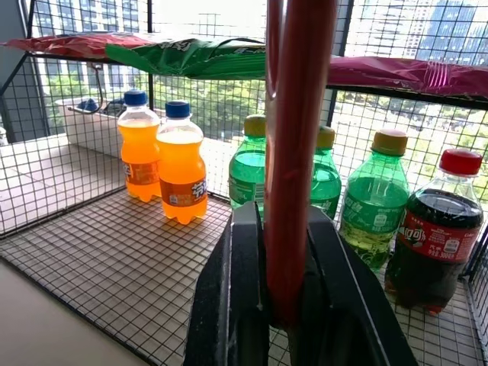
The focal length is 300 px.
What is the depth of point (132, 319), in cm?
26.8
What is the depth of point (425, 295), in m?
0.28
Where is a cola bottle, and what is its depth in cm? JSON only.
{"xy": [435, 244], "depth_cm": 26.1}
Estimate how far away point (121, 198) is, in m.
0.47
